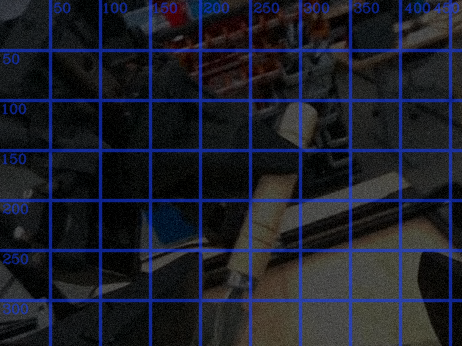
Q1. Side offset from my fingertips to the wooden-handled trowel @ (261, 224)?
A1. left by 1.6 cm

